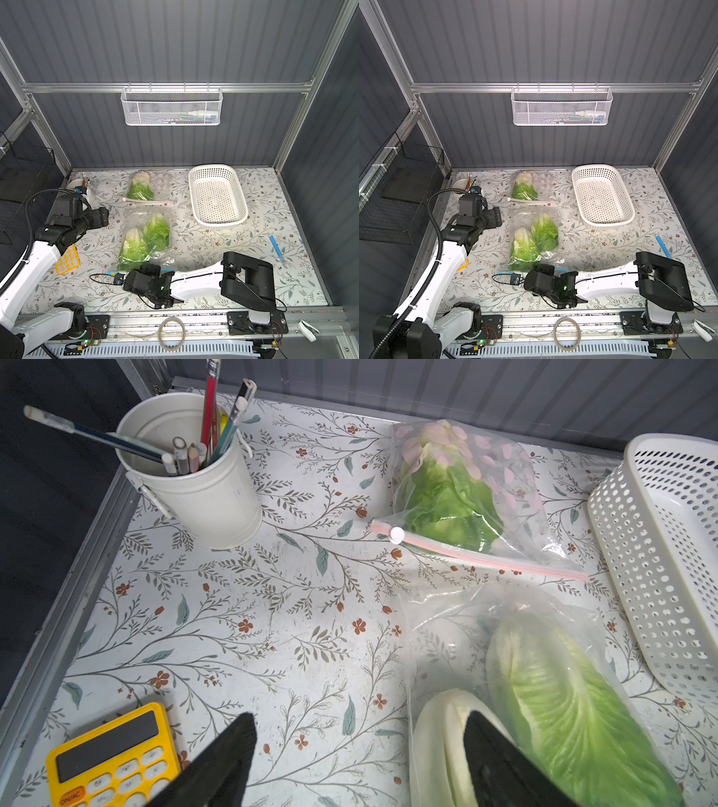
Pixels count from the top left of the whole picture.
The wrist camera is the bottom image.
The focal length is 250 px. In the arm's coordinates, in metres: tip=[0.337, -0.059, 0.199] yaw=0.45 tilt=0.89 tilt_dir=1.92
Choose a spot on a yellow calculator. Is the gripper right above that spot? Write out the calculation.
Yellow calculator: pixel (112, 754)
Spot straight below the gripper: (336, 709)
Gap right in the picture ≈ -0.186 m
Gap up in the picture ≈ -0.031 m
Picture right, in the arm's axes = (cos(yaw), sin(yaw)) = (cos(0.45), sin(0.45)) = (0.900, 0.435)
Picture up, in the arm's axes = (-sin(yaw), cos(yaw)) = (-0.435, 0.900)
Move = gap right × picture right + gap up × picture up = -0.186 × (0.900, 0.435) + (-0.031) × (-0.435, 0.900) = (-0.154, -0.109) m
Goal = tip + move = (0.337, -0.059) + (-0.154, -0.109) = (0.183, -0.168) m
Distance to move = √((-0.154)² + (-0.109)²) = 0.189 m
Lined up (within 0.02 m)? 0.189 ≥ 0.02, so no
